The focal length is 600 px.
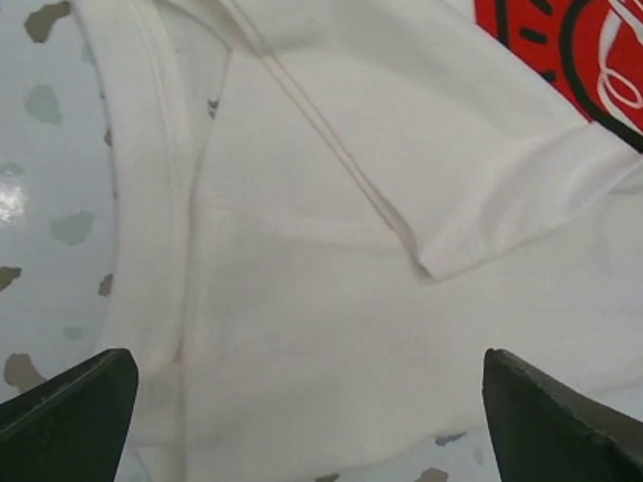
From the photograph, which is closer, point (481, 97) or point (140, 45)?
point (140, 45)

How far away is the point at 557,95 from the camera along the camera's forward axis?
274mm

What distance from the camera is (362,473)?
248mm

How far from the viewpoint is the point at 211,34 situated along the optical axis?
0.241 meters

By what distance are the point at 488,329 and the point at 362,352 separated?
6.2 centimetres

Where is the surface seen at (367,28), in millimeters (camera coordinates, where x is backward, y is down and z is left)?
(-255, -90, -20)

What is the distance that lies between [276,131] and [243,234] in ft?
0.145

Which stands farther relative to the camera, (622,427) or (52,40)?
(52,40)

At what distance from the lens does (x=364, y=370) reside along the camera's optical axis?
0.823ft

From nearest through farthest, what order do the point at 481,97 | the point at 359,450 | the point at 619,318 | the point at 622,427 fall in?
the point at 622,427 < the point at 359,450 < the point at 481,97 < the point at 619,318

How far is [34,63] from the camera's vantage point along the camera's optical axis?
0.222m

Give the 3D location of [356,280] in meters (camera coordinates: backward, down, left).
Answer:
(-0.252, 0.017, -0.015)

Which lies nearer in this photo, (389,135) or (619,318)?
(389,135)

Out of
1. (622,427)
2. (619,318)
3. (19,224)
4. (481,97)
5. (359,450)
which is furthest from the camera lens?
(619,318)

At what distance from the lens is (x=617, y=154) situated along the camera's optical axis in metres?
0.281

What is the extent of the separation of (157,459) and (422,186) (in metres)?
0.156

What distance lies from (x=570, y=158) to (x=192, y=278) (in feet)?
0.598

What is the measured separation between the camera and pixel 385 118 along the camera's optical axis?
0.855 ft

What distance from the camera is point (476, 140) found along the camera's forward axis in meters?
0.273

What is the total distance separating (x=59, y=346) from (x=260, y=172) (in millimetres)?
99

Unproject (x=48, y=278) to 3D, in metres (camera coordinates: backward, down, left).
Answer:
(-0.218, 0.014, 0.099)

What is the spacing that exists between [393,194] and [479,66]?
6.9cm

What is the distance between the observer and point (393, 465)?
25.2 cm
